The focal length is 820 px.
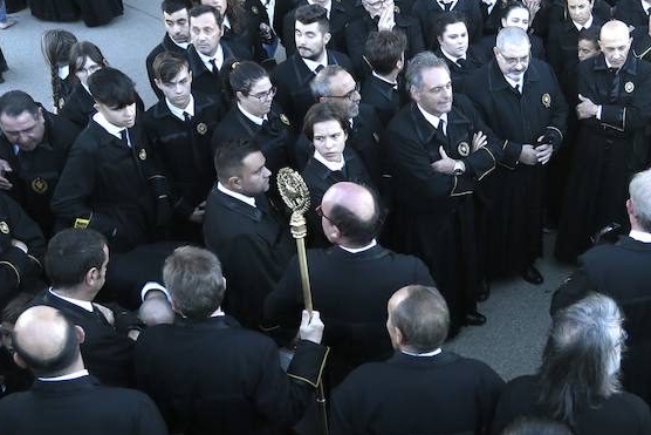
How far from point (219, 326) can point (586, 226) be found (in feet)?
10.5

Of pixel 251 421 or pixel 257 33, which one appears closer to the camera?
pixel 251 421

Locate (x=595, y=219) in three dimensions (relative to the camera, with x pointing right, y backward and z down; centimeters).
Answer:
(187, -544, 2)

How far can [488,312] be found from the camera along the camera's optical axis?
17.8ft

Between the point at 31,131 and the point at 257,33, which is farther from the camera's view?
the point at 257,33

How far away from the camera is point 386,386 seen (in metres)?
2.81

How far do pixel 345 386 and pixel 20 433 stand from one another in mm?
1088

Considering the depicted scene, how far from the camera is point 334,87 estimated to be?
178 inches

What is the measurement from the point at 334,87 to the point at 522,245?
6.19ft

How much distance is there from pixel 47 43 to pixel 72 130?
90 centimetres

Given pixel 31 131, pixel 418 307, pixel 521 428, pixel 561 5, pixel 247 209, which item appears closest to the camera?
pixel 521 428

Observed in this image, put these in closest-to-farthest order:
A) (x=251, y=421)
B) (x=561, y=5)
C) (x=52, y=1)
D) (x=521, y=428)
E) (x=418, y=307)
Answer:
(x=521, y=428), (x=418, y=307), (x=251, y=421), (x=561, y=5), (x=52, y=1)

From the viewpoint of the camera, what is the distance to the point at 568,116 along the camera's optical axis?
213 inches

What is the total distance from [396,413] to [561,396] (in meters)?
0.58

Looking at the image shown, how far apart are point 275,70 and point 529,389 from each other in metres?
3.22

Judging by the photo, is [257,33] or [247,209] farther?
[257,33]

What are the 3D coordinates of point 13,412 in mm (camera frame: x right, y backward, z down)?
(-1017, -3039, 653)

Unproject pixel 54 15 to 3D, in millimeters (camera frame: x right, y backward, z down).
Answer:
(-3002, -10180, -2316)

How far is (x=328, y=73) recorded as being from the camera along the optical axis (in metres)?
4.62

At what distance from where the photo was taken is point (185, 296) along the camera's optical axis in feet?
10.2

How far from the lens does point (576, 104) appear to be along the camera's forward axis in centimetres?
547

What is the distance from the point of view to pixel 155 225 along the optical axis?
5000 mm

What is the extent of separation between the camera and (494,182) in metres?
5.18
